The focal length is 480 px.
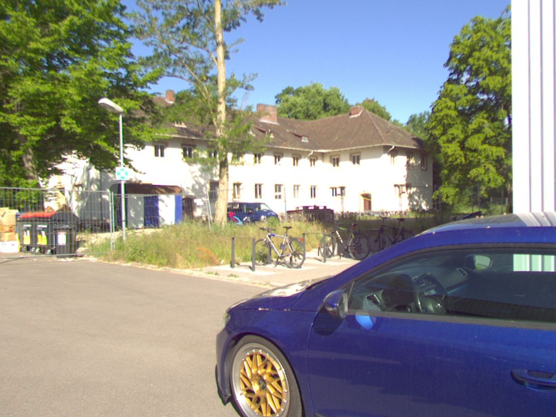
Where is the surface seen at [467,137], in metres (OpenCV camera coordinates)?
(19.01, -6.92, 48.44)

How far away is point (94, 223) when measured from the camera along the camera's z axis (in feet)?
115

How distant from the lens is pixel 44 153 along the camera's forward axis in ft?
65.8

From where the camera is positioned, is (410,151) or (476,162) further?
(410,151)

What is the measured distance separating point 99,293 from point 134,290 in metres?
0.71

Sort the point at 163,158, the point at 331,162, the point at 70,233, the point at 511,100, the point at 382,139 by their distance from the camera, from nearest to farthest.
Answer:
the point at 511,100 → the point at 70,233 → the point at 163,158 → the point at 382,139 → the point at 331,162

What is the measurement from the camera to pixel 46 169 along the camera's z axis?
20.3 meters

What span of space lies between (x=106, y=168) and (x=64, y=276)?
795cm

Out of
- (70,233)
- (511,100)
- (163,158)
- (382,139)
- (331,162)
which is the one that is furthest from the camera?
(331,162)

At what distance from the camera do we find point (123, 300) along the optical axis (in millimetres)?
8138

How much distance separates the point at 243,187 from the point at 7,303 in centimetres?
3793

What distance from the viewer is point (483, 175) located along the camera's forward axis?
41.2 metres

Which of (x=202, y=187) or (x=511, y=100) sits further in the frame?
(x=202, y=187)

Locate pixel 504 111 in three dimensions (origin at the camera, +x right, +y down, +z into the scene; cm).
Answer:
(2047, -852, 4370)

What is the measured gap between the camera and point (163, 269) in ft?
38.5

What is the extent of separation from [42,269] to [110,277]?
3035 mm

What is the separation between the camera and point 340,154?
167 ft

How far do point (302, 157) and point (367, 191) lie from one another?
7.86 m

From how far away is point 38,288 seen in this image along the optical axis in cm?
952

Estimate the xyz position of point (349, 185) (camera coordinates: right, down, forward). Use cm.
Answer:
(769, -235, 5120)

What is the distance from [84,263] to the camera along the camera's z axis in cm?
1496

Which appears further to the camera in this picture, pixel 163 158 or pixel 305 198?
pixel 305 198

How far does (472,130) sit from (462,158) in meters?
2.46
